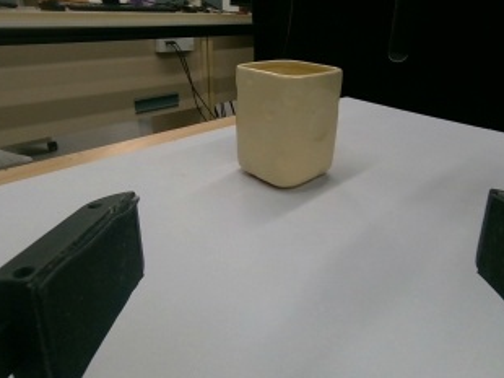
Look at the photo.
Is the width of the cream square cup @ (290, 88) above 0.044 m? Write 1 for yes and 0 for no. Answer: 1
